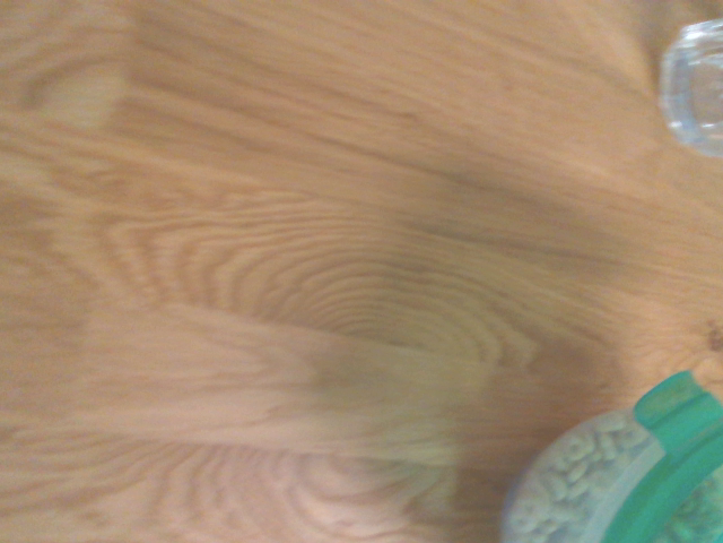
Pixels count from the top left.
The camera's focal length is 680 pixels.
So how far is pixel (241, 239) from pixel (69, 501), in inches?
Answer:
It comes to 4.4 in.
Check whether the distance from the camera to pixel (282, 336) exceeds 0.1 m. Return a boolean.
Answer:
True
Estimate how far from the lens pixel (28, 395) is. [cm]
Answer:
Estimated at 23.4 cm.
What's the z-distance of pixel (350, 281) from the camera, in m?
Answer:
It's roughly 0.283 m from the lens.
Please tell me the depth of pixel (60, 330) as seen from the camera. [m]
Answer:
Somewhere near 0.235 m.
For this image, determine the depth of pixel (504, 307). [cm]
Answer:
The camera is 32.2 cm from pixel (504, 307).
